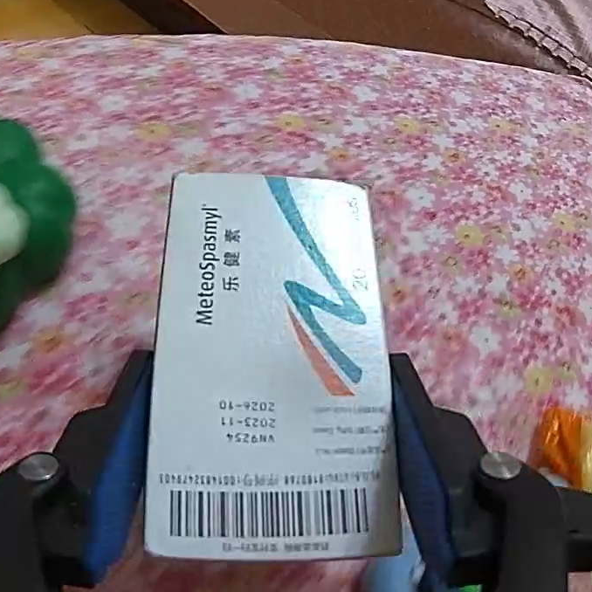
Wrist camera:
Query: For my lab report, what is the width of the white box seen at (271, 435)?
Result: 1.9 in.
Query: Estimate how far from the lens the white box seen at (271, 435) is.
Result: 3.8 in.
